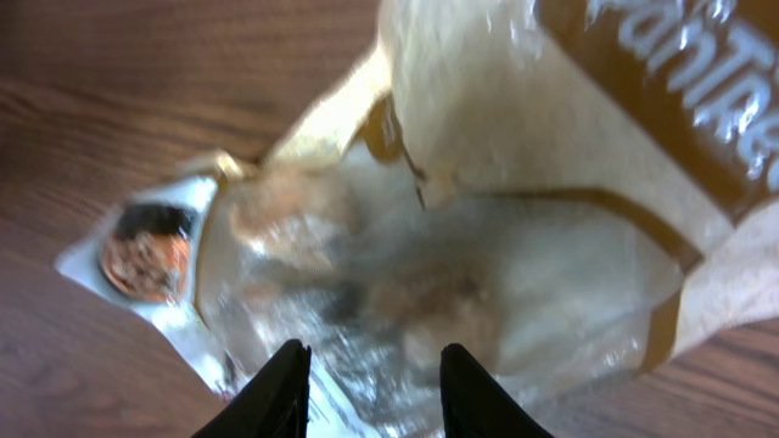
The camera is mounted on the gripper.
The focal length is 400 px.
(1) Where does the packet near column 506, row 205 sit laterally compared with the fingertips, in cm? No need to be exact. Return JSON. Count right as positive.
Solution: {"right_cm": 4}
(2) In the direction the fingers point, how far is the packet near column 506, row 205 ahead of the jaws, in cm? No need to be exact. Return JSON.
Solution: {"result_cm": 4}
